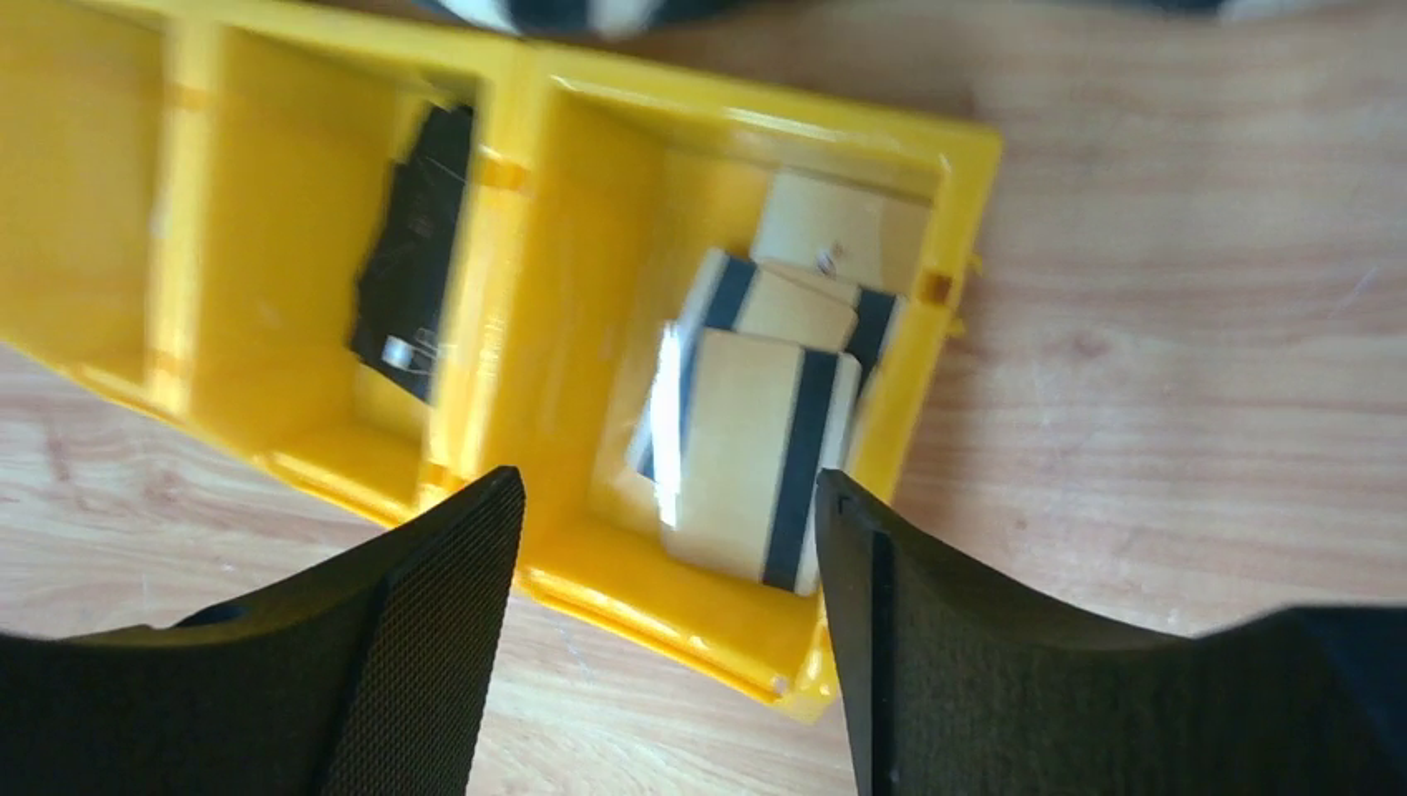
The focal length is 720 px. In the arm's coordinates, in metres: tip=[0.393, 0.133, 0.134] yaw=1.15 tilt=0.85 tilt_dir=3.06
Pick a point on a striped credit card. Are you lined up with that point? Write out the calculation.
Striped credit card: pixel (764, 407)
Spot straight below the gripper: (781, 433)
Gap right in the picture ≈ -0.006 m
Gap up in the picture ≈ 0.008 m
Picture right, in the arm's axes = (cos(yaw), sin(yaw)) = (cos(1.15), sin(1.15)) = (0.408, 0.913)
Picture up, in the arm's axes = (-sin(yaw), cos(yaw)) = (-0.913, 0.408)
Move = gap right × picture right + gap up × picture up = -0.006 × (0.408, 0.913) + 0.008 × (-0.913, 0.408) = (-0.010, -0.002) m
New position = tip + move = (0.393, 0.133) + (-0.010, -0.002) = (0.383, 0.131) m
Distance to move = √((-0.010)² + (-0.002)²) = 0.010 m
Lined up (within 0.02 m)? 0.010 < 0.02, so yes
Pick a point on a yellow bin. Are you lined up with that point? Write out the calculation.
Yellow bin: pixel (213, 116)
Spot straight below the gripper: (781, 433)
Gap right in the picture ≈ -0.167 m
Gap up in the picture ≈ 0.101 m
Picture right, in the arm's axes = (cos(yaw), sin(yaw)) = (cos(1.15), sin(1.15)) = (0.408, 0.913)
Picture up, in the arm's axes = (-sin(yaw), cos(yaw)) = (-0.913, 0.408)
Move = gap right × picture right + gap up × picture up = -0.167 × (0.408, 0.913) + 0.101 × (-0.913, 0.408) = (-0.160, -0.111) m
New position = tip + move = (0.393, 0.133) + (-0.160, -0.111) = (0.233, 0.022) m
Distance to move = √((-0.160)² + (-0.111)²) = 0.195 m
Lined up (within 0.02 m)? 0.195 ≥ 0.02, so no
